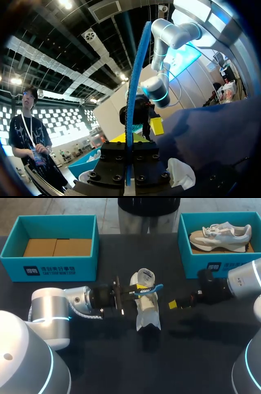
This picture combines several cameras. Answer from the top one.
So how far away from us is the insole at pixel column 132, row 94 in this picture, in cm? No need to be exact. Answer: The insole at pixel column 132, row 94 sits about 7 cm away.
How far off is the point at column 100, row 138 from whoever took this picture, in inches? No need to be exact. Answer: Around 148 in.
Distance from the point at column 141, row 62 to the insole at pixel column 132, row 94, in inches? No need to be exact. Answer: approx 1 in
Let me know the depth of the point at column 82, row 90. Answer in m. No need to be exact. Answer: 6.57 m, roughly.
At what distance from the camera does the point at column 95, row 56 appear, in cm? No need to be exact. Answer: Close to 476 cm.
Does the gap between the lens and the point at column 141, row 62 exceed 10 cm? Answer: no
